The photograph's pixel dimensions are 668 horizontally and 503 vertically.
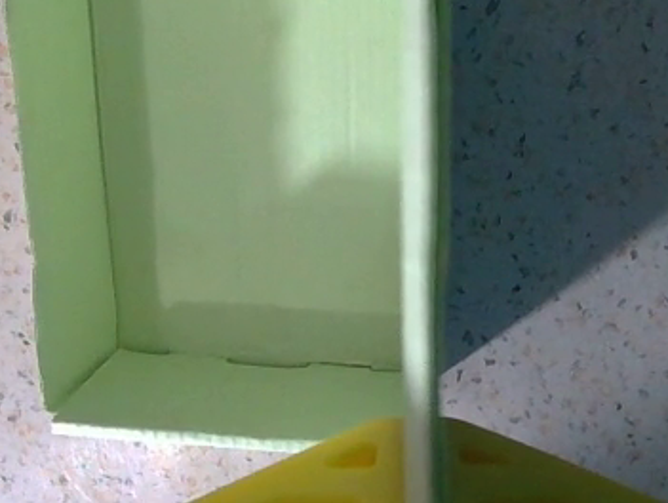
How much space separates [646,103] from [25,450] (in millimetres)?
229

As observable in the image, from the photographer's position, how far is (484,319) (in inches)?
8.79

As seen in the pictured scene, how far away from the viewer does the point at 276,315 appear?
235mm

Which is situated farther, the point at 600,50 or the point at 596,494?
the point at 600,50

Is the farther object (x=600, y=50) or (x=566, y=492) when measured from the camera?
(x=600, y=50)

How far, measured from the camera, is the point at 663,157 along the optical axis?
0.202 m

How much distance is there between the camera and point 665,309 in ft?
0.693

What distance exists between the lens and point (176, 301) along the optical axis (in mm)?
240

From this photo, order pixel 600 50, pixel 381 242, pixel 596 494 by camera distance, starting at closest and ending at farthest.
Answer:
1. pixel 596 494
2. pixel 600 50
3. pixel 381 242

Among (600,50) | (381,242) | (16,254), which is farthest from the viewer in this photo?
(16,254)

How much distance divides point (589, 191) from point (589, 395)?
0.203 ft

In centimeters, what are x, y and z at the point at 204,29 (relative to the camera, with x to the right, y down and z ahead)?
(-3.7, -6.4, 21.5)

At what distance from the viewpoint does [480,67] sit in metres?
0.207

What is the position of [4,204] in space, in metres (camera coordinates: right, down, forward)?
(-0.105, -0.015, 0.249)

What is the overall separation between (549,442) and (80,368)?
14.1 centimetres

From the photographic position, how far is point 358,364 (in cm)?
23.4

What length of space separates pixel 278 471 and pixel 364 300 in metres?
0.151

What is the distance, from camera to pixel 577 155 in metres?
0.207

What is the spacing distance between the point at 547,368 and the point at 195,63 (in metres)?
0.138

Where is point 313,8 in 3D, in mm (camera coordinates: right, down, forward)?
(-6, -69, 208)

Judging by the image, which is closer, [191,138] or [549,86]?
[549,86]

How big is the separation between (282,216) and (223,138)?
2.9cm

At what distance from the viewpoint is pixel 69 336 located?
22.1cm
